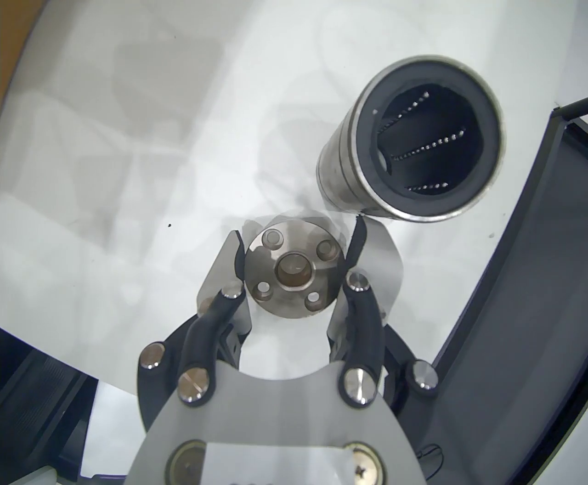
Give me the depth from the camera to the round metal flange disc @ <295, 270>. 11 cm
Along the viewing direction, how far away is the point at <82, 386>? 47 cm
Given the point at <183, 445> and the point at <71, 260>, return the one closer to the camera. the point at <183, 445>
